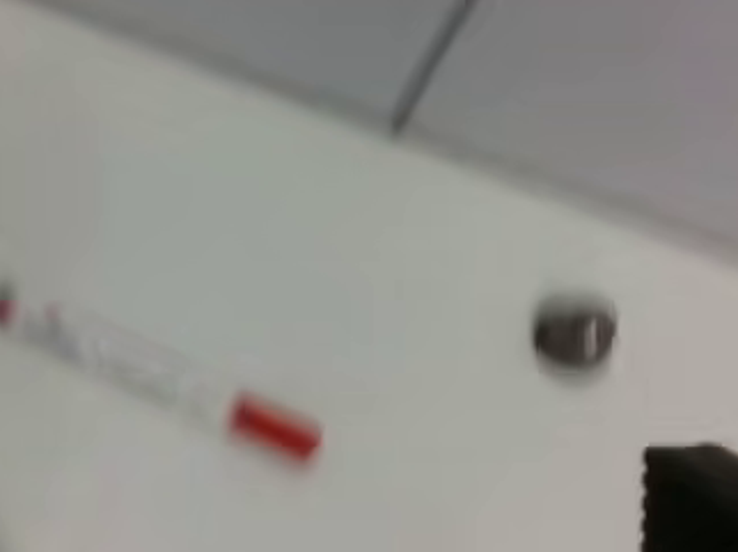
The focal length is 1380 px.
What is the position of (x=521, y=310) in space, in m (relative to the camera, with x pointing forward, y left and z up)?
(0.645, -0.070, -0.016)

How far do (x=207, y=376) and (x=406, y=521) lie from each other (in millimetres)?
104

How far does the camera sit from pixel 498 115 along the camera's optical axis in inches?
22.77

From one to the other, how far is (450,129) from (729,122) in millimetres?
119

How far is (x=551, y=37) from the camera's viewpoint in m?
0.511

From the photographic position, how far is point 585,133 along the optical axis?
0.573 metres

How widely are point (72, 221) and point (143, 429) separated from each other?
0.107 m

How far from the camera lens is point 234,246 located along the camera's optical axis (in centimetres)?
62.7

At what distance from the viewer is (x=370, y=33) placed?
546 mm

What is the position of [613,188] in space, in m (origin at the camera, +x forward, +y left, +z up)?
(0.616, -0.106, 0.038)

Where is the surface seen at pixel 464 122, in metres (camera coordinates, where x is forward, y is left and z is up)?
(0.591, -0.040, 0.065)

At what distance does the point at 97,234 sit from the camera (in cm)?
61.7

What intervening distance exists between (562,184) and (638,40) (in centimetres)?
13.3

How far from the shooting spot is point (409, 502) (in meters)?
0.591

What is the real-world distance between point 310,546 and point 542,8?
0.234m

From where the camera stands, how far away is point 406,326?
0.631m

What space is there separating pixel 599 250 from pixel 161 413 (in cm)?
22.8

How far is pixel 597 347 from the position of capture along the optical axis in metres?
0.640
